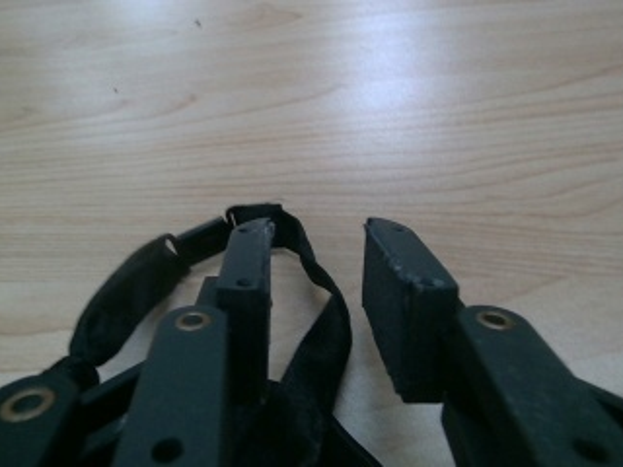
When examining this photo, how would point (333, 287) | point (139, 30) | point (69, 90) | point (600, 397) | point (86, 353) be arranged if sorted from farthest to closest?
1. point (139, 30)
2. point (69, 90)
3. point (333, 287)
4. point (86, 353)
5. point (600, 397)

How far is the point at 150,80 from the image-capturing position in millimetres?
198

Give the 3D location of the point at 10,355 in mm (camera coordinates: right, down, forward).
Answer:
(-93, 37, 124)

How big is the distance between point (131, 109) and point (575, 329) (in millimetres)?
186

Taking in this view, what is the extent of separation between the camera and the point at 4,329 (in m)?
0.129

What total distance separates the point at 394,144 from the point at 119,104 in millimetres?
126

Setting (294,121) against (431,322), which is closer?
(431,322)

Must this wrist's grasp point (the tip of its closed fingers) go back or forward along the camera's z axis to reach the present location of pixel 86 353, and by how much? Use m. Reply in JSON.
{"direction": "back", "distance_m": 0.026}

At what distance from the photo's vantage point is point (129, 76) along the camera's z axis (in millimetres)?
201

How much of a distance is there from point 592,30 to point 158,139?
193mm

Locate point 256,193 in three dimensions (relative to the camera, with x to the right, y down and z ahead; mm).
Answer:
(-20, -14, 153)

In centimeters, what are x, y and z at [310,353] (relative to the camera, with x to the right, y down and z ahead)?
(0.0, 2.8, 9.9)

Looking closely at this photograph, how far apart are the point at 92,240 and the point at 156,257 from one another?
57 mm

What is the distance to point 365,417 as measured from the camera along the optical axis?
10.8 centimetres

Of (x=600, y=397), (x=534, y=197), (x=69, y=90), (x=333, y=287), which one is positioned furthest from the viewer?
(x=69, y=90)

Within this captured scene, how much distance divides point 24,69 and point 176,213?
14.6cm

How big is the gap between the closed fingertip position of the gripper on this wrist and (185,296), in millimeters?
39

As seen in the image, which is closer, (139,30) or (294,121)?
(294,121)

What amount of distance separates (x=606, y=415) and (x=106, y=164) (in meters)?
0.173

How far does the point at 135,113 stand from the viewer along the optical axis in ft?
0.605

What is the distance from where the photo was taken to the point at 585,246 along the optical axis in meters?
0.132

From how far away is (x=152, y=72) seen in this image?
7.93 inches

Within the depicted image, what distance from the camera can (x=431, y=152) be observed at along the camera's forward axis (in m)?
0.157

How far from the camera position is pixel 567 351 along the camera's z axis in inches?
4.51

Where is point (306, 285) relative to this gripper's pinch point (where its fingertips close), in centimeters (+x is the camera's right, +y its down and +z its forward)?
(-0.3, 0.9, 1.7)

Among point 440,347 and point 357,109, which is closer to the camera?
point 440,347

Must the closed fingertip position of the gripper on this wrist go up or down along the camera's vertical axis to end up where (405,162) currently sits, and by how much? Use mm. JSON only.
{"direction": "up", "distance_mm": 32}
